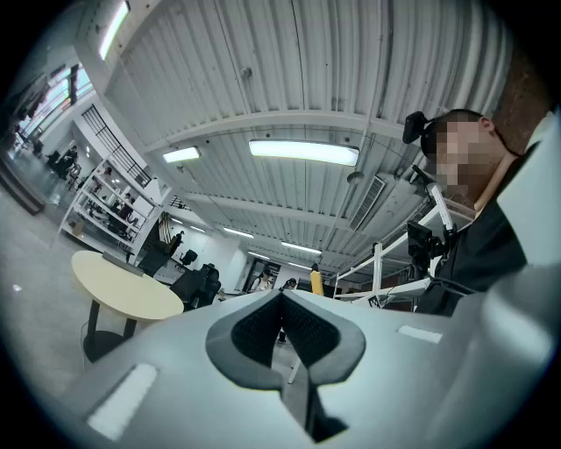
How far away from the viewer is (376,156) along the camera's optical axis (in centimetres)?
131.2

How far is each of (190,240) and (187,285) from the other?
5.47 m

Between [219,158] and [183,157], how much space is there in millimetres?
651

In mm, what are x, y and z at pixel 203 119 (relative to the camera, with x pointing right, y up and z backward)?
(-1154, 1584, -1531)

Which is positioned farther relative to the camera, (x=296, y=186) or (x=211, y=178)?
(x=211, y=178)

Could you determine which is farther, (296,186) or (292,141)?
(296,186)

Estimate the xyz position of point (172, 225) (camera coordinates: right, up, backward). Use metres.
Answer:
(-6.090, -0.107, -6.277)

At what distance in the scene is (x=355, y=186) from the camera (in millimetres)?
1833

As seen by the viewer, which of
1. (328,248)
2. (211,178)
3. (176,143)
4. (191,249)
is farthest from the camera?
(191,249)

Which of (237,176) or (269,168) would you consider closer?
(269,168)

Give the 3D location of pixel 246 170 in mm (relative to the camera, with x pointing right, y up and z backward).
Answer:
(-615, 992, -2315)

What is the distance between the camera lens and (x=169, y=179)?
325.9 centimetres

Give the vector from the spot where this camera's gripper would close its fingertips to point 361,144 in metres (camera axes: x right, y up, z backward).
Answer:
(0.817, 0.861, -0.984)

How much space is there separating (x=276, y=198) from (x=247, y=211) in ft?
4.26

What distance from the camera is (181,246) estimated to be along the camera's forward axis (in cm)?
590.3

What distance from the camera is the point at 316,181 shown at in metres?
2.02

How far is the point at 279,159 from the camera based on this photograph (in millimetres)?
1880

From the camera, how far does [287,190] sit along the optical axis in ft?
8.01

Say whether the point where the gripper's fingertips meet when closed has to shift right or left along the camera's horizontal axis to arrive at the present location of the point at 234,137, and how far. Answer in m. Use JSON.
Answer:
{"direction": "left", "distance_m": 0.695}

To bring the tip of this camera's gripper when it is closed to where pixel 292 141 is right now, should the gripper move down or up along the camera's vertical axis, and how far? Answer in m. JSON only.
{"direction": "up", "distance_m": 0.891}

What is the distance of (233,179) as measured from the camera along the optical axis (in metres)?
2.66

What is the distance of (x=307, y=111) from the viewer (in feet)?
3.69

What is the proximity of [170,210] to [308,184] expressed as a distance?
24.391ft

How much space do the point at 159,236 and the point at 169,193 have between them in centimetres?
403.6

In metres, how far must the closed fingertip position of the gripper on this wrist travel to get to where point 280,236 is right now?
4.50

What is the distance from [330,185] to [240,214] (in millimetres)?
2943

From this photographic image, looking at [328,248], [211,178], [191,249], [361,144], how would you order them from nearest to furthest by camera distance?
[361,144] < [211,178] < [328,248] < [191,249]
